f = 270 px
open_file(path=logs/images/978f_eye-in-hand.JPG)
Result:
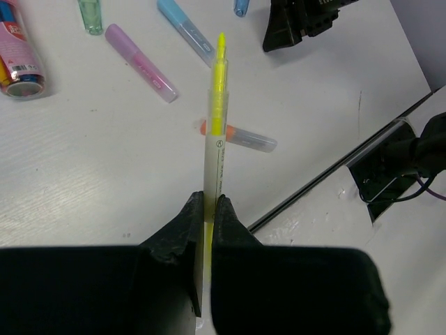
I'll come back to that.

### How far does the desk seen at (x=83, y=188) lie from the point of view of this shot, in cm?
Close to 32.3 centimetres.

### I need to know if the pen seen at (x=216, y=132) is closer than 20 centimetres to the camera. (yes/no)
Yes.

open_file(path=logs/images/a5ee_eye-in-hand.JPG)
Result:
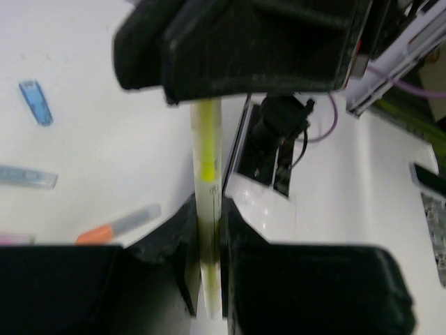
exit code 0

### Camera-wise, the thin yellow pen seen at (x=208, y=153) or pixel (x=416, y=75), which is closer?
The thin yellow pen seen at (x=208, y=153) is nearer.

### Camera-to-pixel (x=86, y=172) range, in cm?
The depth is 40.7 centimetres.

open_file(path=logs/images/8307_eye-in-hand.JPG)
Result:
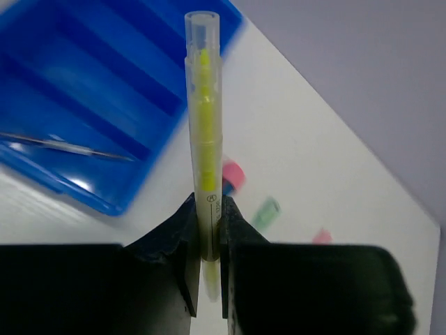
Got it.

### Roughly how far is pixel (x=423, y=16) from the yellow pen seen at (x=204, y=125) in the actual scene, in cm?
Estimated: 48.4 centimetres.

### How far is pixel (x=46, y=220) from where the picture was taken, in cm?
Close to 31.1 centimetres.

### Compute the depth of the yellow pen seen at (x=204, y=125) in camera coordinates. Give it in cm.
I'd estimate 8.6 centimetres.

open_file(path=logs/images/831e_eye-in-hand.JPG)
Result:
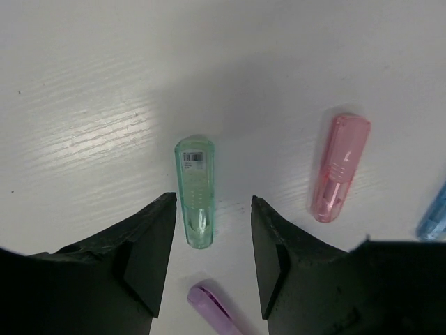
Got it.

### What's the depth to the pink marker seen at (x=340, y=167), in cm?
Close to 20.2 centimetres.

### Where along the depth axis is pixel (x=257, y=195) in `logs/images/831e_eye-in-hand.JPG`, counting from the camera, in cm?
Looks like 21.1 centimetres.

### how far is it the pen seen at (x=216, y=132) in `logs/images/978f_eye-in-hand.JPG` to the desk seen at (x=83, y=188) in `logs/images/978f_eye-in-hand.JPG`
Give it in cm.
I get 25.0 centimetres.

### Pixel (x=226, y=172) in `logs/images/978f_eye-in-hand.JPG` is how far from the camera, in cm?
It's roughly 39.8 centimetres from the lens.

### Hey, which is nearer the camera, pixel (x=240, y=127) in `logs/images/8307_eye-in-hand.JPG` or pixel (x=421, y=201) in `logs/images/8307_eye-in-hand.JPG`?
The closer one is pixel (x=240, y=127) in `logs/images/8307_eye-in-hand.JPG`.

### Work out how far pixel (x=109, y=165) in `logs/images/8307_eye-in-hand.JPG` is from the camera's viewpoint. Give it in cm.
35.3 centimetres or so.

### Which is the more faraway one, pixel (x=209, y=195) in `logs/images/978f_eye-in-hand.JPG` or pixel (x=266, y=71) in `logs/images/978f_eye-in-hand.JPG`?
Looks like pixel (x=266, y=71) in `logs/images/978f_eye-in-hand.JPG`.

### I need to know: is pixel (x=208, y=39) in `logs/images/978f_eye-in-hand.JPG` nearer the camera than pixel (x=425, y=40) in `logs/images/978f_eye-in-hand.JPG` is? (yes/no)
Yes.

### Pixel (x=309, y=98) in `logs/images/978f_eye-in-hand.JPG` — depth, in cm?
It's about 47.4 centimetres away.

